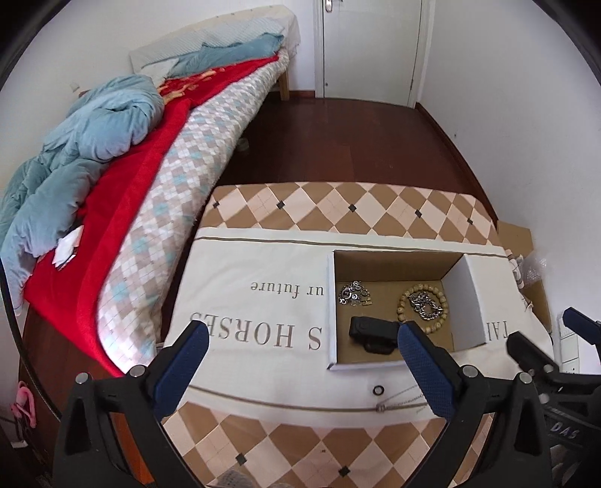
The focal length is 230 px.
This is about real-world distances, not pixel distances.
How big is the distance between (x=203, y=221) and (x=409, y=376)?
398 millimetres

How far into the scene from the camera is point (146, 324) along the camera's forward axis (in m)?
0.306

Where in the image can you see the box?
(334, 308)

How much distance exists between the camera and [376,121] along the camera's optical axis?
4.825 feet

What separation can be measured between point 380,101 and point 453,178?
3.755ft

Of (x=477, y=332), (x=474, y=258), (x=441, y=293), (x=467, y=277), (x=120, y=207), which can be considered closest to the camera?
(x=477, y=332)

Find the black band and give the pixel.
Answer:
(374,334)

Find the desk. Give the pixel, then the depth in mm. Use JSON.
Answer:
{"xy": [338, 210], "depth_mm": 375}

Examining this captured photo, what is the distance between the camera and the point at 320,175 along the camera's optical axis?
111.6 centimetres

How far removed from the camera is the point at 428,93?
54.59 inches

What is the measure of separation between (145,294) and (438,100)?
6.784 ft

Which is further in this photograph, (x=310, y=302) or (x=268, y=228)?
(x=268, y=228)

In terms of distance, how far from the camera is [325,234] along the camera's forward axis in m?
0.350

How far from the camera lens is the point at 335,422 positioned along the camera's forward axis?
0.693 ft

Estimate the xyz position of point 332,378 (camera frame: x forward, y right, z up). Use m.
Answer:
(0.240, 0.036, -0.145)

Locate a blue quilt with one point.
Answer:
[86, 128]

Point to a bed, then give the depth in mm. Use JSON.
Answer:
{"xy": [180, 158], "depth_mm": 467}

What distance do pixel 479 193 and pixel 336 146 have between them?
0.890 meters

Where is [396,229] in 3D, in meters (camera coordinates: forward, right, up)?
(0.351, 0.154, 0.042)

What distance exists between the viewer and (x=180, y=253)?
0.407m

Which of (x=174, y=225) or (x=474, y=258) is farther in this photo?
(x=174, y=225)

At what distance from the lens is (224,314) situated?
0.944ft
